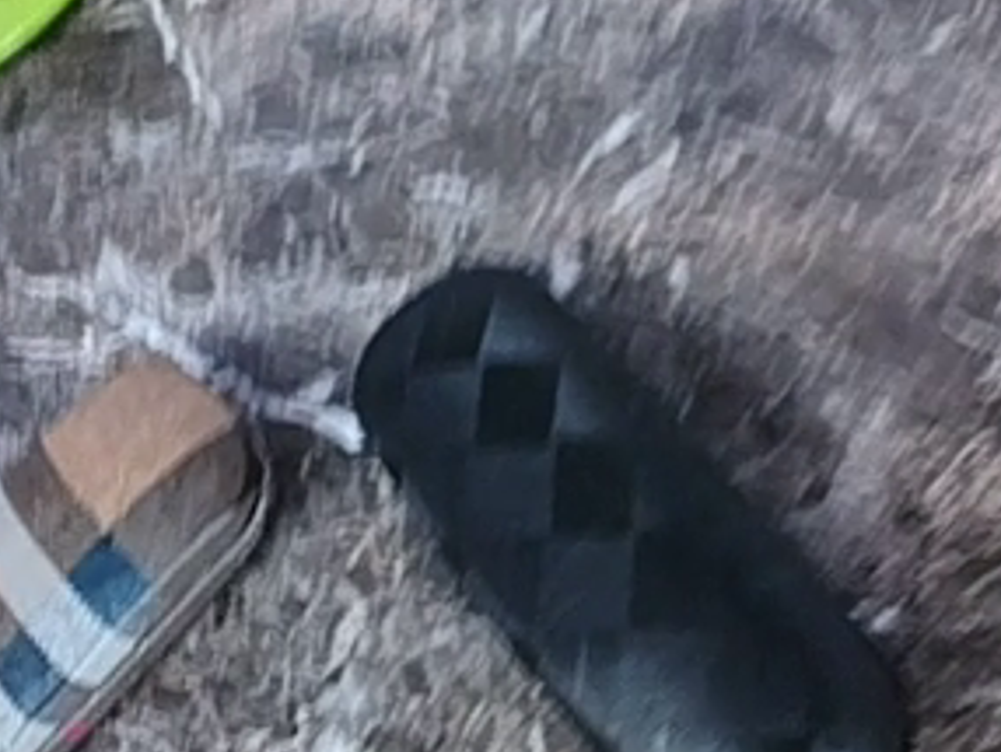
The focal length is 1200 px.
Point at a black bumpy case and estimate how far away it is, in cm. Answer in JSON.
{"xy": [684, 627], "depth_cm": 23.4}
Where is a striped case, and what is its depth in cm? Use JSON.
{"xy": [92, 554], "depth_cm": 26.9}
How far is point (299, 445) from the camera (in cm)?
31.4
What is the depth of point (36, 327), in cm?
35.1
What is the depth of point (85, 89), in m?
0.390
